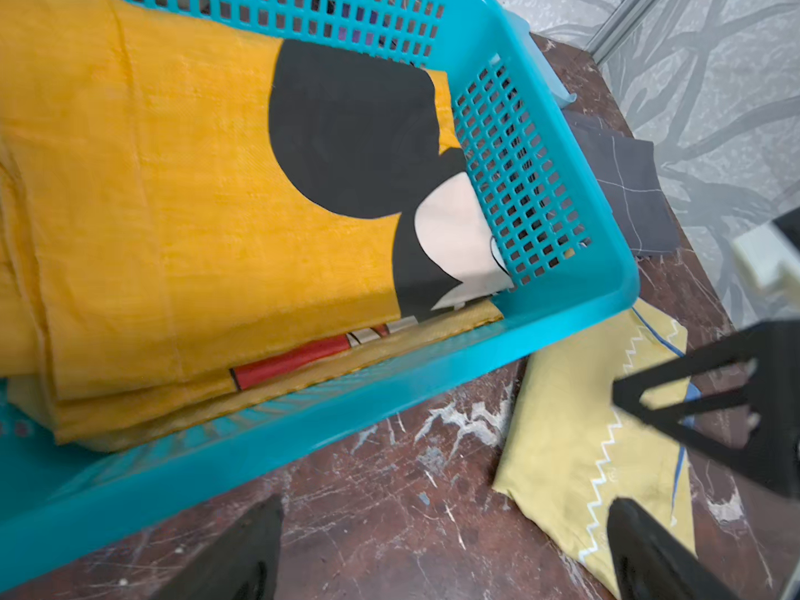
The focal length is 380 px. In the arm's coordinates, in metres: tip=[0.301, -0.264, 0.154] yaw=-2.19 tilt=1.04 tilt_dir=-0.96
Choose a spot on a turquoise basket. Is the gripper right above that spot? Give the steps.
Turquoise basket: pixel (74, 500)
Going straight down, the gripper lands at: (316, 516)
Error right in the image ≈ -0.082 m
Error up in the image ≈ 0.004 m
Image right, in the arm's axes = (cos(yaw), sin(yaw)) = (cos(-2.19), sin(-2.19)) = (-0.580, -0.814)
Image up, in the arm's axes = (-sin(yaw), cos(yaw)) = (0.814, -0.580)
Move = error right × image right + error up × image up = -0.082 × (-0.580, -0.814) + 0.004 × (0.814, -0.580) = (0.051, 0.064) m
New position = tip + move = (0.301, -0.264) + (0.051, 0.064) = (0.352, -0.200) m
Distance to move = √(0.051² + 0.064²) = 0.082 m
Lined up (within 0.02 m)? 0.082 ≥ 0.02, so no
